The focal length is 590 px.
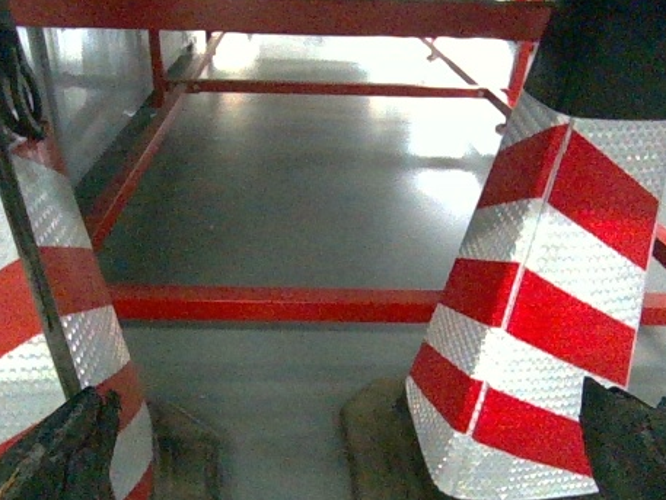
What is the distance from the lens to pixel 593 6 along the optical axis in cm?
47.3

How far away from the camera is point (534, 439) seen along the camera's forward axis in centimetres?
60.0

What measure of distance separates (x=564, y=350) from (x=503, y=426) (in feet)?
0.324

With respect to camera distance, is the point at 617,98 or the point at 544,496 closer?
the point at 617,98

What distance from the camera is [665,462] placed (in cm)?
8.1

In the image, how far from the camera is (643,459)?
8.8cm

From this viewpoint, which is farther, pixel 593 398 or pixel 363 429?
pixel 363 429

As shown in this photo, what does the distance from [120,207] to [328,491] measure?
0.740m

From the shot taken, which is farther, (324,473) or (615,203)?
(324,473)

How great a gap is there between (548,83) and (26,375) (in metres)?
0.476

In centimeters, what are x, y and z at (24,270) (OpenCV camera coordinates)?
(-21.3, 1.4, 39.4)

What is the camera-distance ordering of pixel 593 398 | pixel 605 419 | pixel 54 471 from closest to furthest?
pixel 54 471 < pixel 605 419 < pixel 593 398

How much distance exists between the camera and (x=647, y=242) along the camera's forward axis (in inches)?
21.06

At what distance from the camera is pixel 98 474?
86 mm

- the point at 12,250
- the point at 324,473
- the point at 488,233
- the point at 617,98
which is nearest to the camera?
the point at 12,250

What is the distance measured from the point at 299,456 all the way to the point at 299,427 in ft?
0.178

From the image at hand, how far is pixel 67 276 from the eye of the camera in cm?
44.3

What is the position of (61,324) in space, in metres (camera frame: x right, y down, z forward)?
(-0.201, 0.055, 0.424)

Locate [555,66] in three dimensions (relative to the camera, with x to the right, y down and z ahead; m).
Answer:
(0.184, -0.152, 0.503)

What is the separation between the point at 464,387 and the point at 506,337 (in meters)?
0.074

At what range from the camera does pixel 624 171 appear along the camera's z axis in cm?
50.8

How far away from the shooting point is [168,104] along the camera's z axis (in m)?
1.788

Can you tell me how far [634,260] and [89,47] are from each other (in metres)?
1.277
